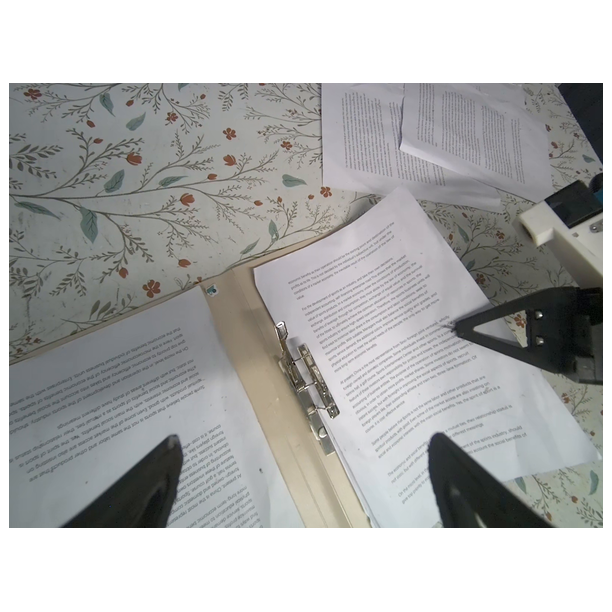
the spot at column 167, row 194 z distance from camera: 283 mm
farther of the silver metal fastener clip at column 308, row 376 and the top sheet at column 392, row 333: The top sheet
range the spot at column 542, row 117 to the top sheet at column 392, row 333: 567 mm
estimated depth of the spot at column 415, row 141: 394 mm
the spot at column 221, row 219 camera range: 290 mm
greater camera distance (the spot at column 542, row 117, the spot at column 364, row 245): The spot at column 542, row 117
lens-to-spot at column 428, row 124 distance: 413 mm
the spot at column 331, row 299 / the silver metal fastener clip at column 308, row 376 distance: 86 mm
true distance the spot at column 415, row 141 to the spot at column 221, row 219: 324 mm
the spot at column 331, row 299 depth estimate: 288 mm
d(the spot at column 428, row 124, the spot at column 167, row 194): 414 mm
